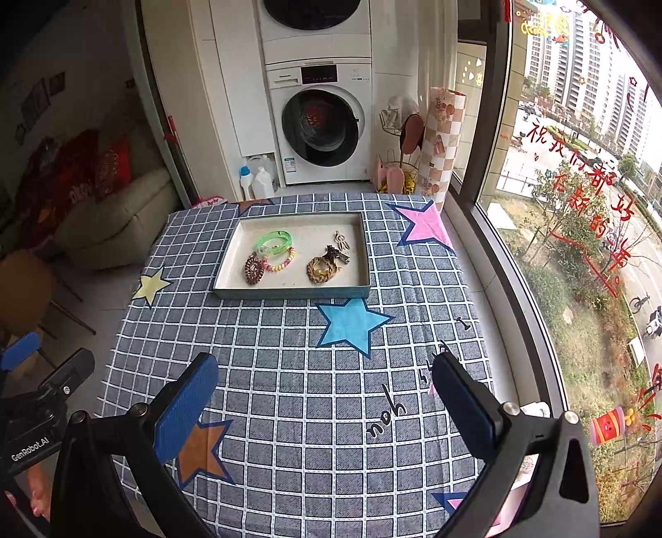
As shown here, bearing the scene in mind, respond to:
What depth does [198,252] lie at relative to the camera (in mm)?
561

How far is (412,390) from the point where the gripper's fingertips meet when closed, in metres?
0.281

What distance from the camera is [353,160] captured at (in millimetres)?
1503

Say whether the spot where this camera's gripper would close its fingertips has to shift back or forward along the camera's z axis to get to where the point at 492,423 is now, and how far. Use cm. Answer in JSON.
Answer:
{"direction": "back", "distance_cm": 7.0}

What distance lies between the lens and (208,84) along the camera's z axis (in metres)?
0.873

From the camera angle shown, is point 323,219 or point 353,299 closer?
point 353,299

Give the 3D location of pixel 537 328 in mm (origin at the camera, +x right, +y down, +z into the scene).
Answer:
(834, 181, 725)

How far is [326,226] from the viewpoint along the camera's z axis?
1.870 ft

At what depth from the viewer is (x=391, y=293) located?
45.2 cm

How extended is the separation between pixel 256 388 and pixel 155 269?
41.8 cm

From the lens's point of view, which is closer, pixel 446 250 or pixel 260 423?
pixel 260 423

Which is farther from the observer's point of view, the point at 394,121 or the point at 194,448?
the point at 394,121

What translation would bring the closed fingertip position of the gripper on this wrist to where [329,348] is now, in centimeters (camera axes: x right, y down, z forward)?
(0.7, 6.9, 26.8)

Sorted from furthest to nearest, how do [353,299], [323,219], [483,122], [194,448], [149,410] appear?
1. [483,122]
2. [323,219]
3. [353,299]
4. [194,448]
5. [149,410]

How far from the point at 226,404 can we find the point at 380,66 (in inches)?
65.43

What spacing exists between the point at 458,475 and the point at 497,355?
0.832 metres

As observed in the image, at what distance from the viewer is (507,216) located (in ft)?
3.396

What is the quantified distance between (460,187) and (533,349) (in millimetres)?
981

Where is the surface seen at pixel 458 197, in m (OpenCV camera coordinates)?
(0.769, -0.487, 1.260)

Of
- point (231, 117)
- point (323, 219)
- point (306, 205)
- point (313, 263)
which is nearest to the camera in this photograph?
point (313, 263)

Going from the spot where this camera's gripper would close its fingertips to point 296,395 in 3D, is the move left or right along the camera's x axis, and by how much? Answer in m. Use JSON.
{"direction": "left", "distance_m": 0.042}

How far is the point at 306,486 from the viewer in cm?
26.7

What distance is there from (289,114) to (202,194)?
0.682 m

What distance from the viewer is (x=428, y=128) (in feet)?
3.067

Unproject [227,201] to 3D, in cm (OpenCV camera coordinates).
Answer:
(-58.4, -49.0, 140.7)

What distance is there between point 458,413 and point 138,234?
4.730 ft

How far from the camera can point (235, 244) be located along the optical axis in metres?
0.545
